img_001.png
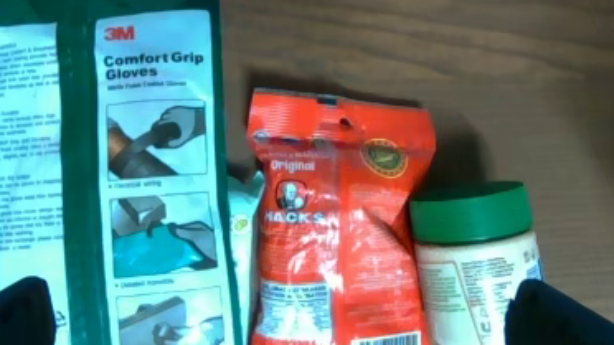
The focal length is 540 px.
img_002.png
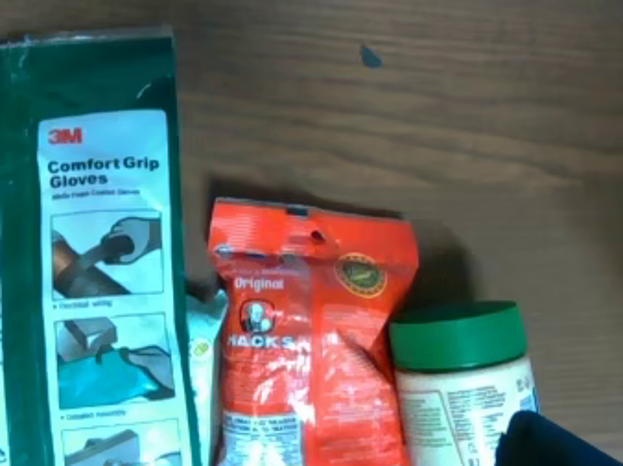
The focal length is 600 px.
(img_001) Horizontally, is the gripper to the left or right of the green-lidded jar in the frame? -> Left.
